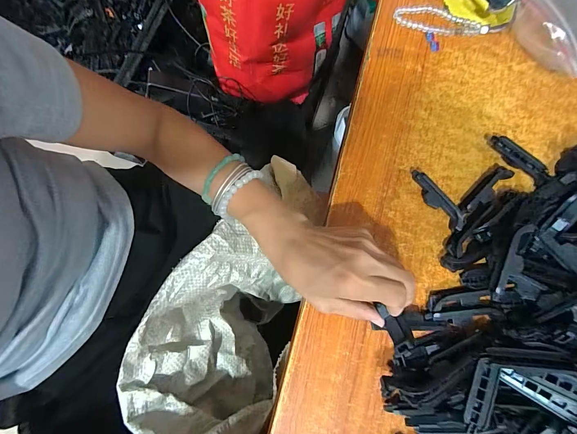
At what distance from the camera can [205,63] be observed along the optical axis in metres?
0.73

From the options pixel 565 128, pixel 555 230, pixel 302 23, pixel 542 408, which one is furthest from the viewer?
pixel 302 23

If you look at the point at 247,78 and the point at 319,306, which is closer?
the point at 319,306

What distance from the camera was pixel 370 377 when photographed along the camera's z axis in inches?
10.80

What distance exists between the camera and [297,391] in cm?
27.0

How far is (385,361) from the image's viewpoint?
27.8 centimetres

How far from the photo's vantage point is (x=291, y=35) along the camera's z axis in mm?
516

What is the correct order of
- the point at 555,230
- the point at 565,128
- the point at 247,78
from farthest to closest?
the point at 247,78
the point at 565,128
the point at 555,230

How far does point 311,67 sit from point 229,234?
1.436 ft

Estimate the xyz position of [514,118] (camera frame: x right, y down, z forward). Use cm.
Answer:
(26.4, -11.4, 34.3)

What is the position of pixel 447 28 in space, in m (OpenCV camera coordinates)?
(0.197, -0.233, 0.363)

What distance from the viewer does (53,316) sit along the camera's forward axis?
0.28 meters

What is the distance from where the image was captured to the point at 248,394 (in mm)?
425

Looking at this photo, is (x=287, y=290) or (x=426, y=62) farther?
(x=287, y=290)

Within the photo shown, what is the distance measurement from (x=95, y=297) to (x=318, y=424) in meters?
0.25

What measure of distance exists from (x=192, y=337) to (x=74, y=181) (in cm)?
24.2

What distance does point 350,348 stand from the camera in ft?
0.92

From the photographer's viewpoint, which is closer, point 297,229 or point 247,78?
point 297,229

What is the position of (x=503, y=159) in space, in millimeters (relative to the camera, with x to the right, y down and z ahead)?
(241, -64, 328)

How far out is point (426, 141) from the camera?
0.33 m

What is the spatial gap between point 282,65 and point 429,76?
315 mm

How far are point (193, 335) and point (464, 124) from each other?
434 mm

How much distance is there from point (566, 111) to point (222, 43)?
21.58 inches
